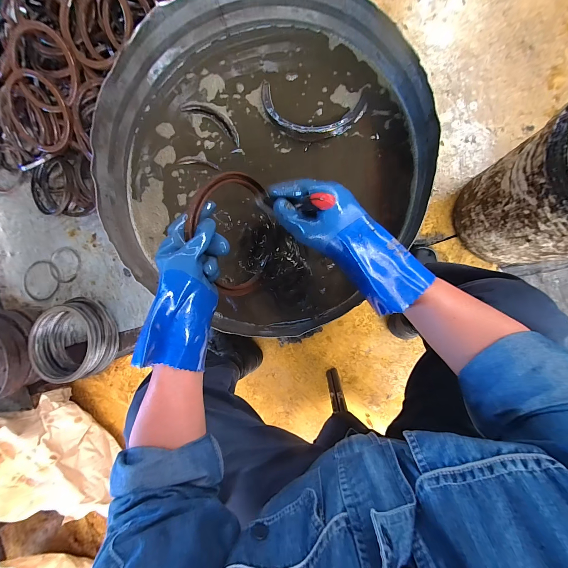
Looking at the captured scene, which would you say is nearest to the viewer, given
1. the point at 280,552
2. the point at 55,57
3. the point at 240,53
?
the point at 280,552

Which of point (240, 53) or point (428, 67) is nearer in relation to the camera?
point (240, 53)

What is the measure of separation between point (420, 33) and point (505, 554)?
3.635ft

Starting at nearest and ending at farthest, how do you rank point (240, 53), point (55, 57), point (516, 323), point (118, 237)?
point (516, 323)
point (118, 237)
point (240, 53)
point (55, 57)

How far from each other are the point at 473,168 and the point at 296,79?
1.783 feet

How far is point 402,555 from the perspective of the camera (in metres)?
0.175

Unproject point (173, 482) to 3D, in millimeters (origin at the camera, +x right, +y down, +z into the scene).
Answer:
(-116, 209, 277)

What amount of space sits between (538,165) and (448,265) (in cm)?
21.1

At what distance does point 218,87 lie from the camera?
1.671 ft

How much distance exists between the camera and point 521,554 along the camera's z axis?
0.503ft

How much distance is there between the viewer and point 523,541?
0.157 m

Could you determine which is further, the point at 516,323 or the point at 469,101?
the point at 469,101

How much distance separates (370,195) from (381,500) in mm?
441

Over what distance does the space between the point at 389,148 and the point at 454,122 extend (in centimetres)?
44.6

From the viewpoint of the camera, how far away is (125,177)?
51.5 centimetres

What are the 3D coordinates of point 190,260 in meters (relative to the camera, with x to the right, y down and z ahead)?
(-0.115, -0.028, 0.324)

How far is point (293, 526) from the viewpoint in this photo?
24.2 cm

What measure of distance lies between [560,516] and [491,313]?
0.169m

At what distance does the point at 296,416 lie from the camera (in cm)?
79.6

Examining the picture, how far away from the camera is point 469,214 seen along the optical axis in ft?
2.089

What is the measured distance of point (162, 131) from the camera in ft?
1.702

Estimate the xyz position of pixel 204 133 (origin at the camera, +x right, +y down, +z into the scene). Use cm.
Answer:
(-15.5, -29.1, 50.9)

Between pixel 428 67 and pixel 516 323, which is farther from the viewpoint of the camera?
pixel 428 67
